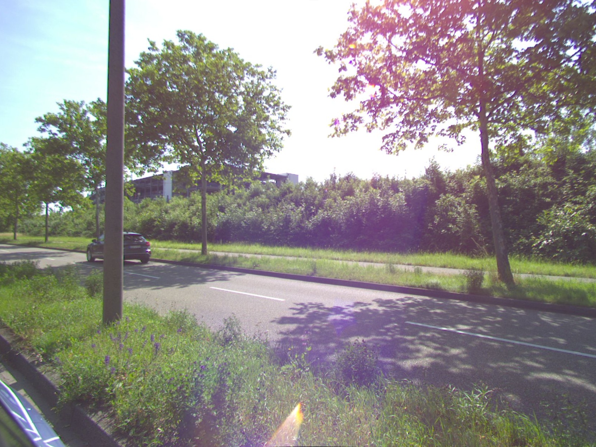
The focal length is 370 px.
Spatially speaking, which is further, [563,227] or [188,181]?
[188,181]

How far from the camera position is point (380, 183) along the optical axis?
2842 centimetres

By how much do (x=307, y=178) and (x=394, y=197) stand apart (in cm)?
1386

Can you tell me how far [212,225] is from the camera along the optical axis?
122ft

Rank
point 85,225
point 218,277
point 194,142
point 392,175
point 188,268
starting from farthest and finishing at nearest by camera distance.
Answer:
1. point 85,225
2. point 392,175
3. point 194,142
4. point 188,268
5. point 218,277

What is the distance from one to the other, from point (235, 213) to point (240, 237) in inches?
91.8

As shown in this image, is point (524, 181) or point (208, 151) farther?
point (524, 181)

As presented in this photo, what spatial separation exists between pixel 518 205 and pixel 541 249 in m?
3.94

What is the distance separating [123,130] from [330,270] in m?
9.27

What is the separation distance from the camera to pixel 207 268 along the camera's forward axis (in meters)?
16.0

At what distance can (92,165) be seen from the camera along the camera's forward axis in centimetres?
3243

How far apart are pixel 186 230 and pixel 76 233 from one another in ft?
118

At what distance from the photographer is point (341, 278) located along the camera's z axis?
11382mm

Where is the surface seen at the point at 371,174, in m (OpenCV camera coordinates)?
(6.04, -3.87, 30.11)

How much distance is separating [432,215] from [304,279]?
14.6 metres

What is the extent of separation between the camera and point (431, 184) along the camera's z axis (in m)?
27.1

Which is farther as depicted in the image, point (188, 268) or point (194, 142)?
point (194, 142)

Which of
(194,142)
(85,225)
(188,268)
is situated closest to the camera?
(188,268)

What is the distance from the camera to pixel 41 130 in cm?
2805

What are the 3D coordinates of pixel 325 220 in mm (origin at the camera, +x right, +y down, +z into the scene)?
(2055, -238, 27664)

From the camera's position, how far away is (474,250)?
20.3m

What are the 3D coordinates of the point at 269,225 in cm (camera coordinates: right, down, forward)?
(-244, 19, 3291)

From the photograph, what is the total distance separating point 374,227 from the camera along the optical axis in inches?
973
